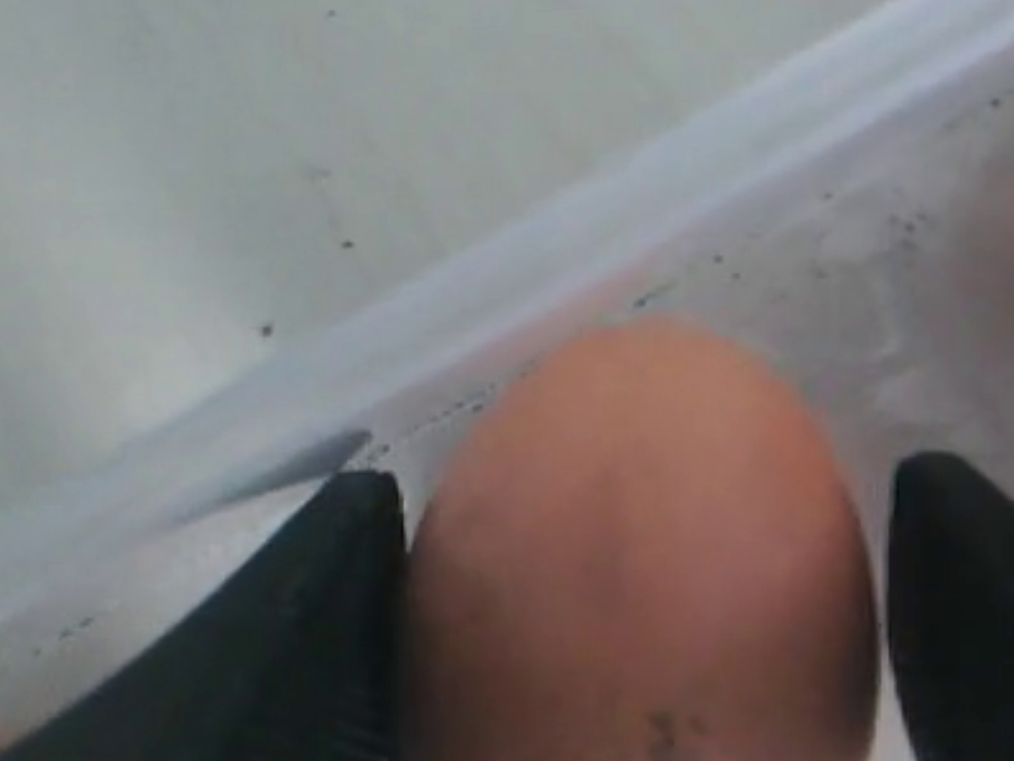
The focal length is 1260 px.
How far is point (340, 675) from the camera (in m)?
0.097
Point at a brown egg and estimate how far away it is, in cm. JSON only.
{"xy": [642, 652], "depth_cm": 9.5}
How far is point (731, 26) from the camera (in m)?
0.143
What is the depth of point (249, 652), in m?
0.084
